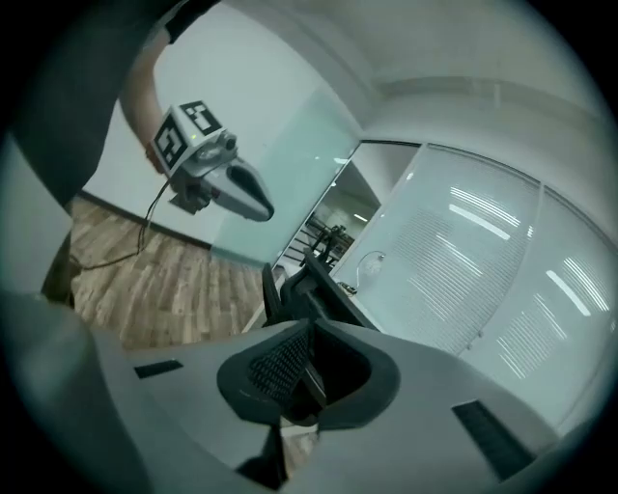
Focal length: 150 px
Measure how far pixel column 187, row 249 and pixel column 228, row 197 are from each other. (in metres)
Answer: It comes to 1.726m.
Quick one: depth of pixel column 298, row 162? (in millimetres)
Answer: I'd say 1608mm.
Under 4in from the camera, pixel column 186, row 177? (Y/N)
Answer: N
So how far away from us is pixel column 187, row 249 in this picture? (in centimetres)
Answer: The depth is 135.6cm.
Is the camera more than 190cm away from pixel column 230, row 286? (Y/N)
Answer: N
